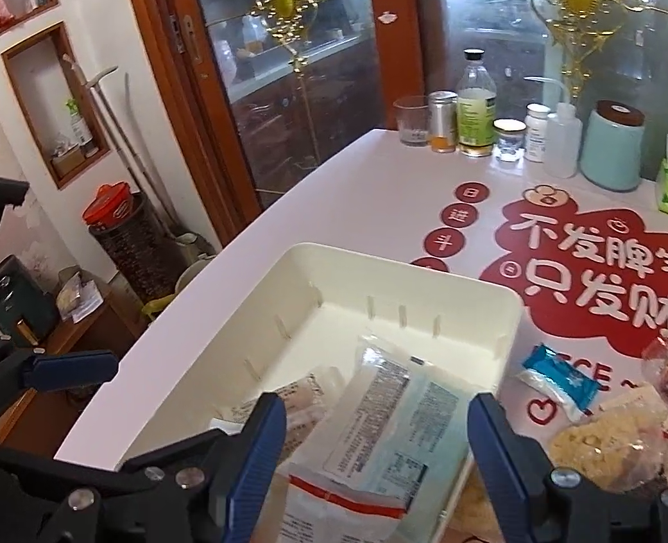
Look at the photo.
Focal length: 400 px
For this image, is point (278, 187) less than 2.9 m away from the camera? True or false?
True.
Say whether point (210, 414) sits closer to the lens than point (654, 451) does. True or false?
False.
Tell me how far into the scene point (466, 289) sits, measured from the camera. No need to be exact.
0.34 m.
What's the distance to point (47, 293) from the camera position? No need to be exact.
1.18 m.
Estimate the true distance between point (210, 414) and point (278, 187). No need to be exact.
0.99 m.
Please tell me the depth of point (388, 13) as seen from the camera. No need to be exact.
0.64 m.
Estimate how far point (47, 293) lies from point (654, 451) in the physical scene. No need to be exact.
1.64 m.
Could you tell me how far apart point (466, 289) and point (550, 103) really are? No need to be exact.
0.50 m.
